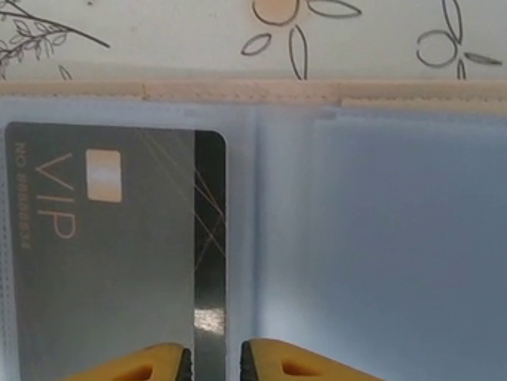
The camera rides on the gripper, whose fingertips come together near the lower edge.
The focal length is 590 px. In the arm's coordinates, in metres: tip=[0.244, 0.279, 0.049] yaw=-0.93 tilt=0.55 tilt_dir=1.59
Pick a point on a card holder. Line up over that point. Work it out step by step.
Card holder: pixel (457, 255)
Where the gripper would land: (284, 301)
Offset right in the picture ≈ 0.034 m
Offset up in the picture ≈ 0.015 m
Picture right, in the arm's axes = (cos(yaw), sin(yaw)) = (cos(-0.93), sin(-0.93)) = (0.598, -0.802)
Picture up, in the arm's axes = (-sin(yaw), cos(yaw)) = (0.802, 0.598)
Move = offset right × picture right + offset up × picture up = 0.034 × (0.598, -0.802) + 0.015 × (0.802, 0.598) = (0.032, -0.018) m
Target = tip + move = (0.244, 0.279) + (0.032, -0.018) = (0.276, 0.261) m
Distance to move = √(0.032² + (-0.018)²) = 0.037 m
Lined up before the move (within 0.02 m)? 0.037 ≥ 0.02, so no
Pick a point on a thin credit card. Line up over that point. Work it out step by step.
Thin credit card: pixel (117, 206)
Where the gripper would land: (284, 301)
Offset right in the picture ≈ -0.035 m
Offset up in the picture ≈ 0.019 m
Picture right, in the arm's axes = (cos(yaw), sin(yaw)) = (cos(-0.93), sin(-0.93)) = (0.598, -0.802)
Picture up, in the arm's axes = (-sin(yaw), cos(yaw)) = (0.802, 0.598)
Move = offset right × picture right + offset up × picture up = -0.035 × (0.598, -0.802) + 0.019 × (0.802, 0.598) = (-0.006, 0.039) m
Target = tip + move = (0.244, 0.279) + (-0.006, 0.039) = (0.238, 0.318) m
Distance to move = √((-0.006)² + 0.039²) = 0.039 m
Lined up before the move (within 0.02 m)? 0.039 ≥ 0.02, so no
